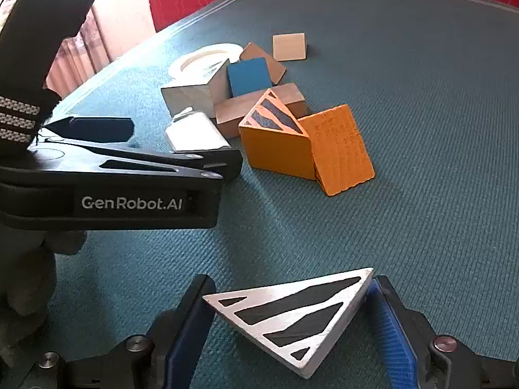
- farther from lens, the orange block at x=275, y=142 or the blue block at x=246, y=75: blue block
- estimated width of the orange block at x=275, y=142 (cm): 4.6
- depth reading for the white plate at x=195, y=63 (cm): 25.7
